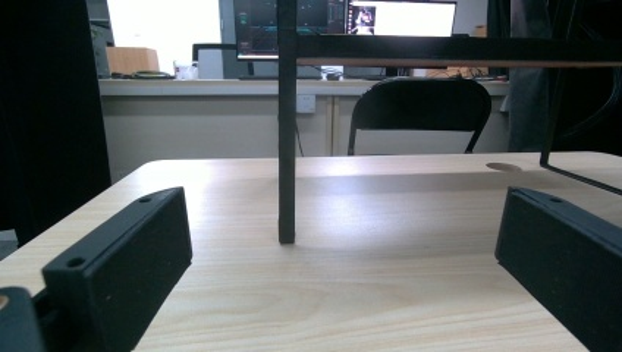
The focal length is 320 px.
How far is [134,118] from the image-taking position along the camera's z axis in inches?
51.83

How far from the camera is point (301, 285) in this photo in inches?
7.50

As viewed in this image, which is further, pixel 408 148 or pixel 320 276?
pixel 408 148

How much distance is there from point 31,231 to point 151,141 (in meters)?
0.512

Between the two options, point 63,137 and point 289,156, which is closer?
point 289,156

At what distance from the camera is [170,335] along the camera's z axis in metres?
0.152

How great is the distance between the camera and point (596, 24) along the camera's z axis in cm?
122.3

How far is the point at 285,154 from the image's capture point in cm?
20.6

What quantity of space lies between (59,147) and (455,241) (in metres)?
1.289

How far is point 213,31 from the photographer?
3515mm

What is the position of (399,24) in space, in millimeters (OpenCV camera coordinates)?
(488, -834, 1737)

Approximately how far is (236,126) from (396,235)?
3.934ft

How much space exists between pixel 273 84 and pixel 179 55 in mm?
2799

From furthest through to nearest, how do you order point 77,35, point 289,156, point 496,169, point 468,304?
1. point 77,35
2. point 496,169
3. point 289,156
4. point 468,304

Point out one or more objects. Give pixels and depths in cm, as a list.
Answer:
- black chair (420, 112): 95.3 cm

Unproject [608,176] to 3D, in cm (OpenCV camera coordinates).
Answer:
(40.2, 0.0, 42.8)

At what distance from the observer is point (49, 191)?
1089mm

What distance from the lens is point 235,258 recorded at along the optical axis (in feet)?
0.720
